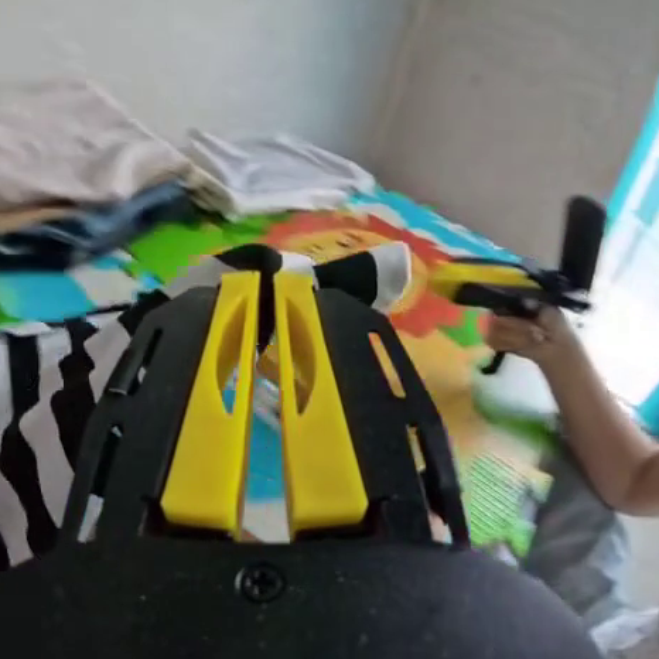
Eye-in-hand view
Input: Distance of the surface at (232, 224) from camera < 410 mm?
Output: No.
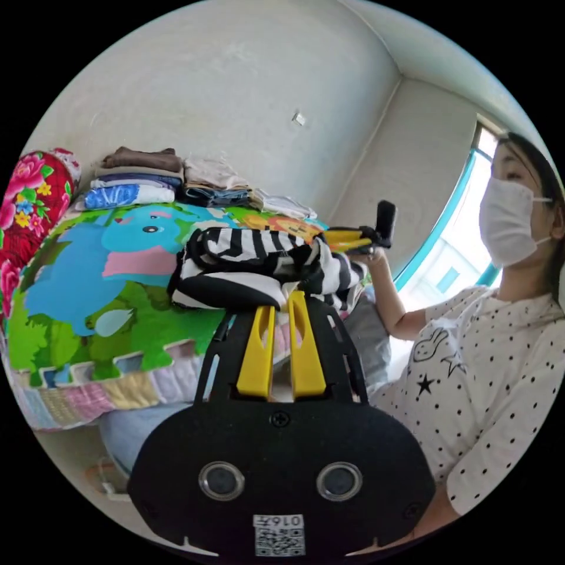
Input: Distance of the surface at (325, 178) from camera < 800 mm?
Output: No.
